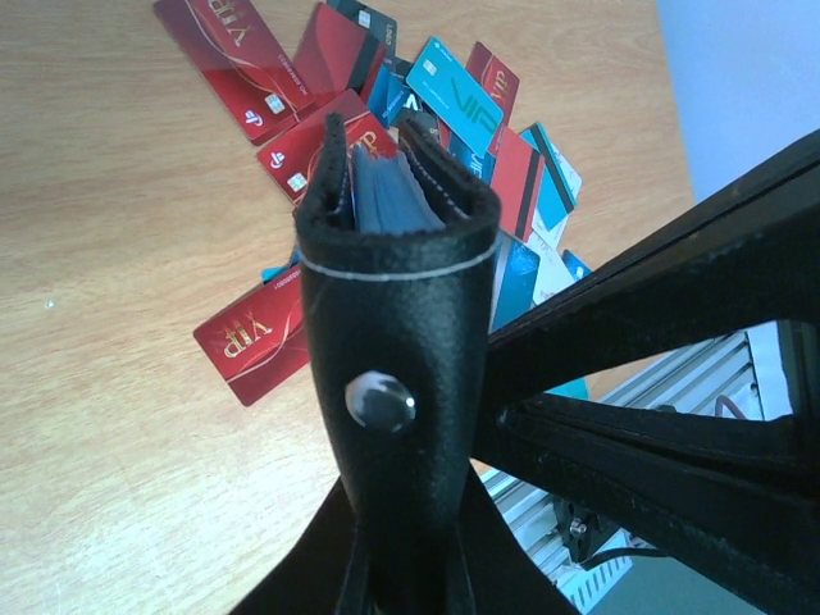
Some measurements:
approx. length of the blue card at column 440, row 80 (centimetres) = 8.5
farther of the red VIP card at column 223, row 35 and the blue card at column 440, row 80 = blue card
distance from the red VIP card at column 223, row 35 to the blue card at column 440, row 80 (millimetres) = 160
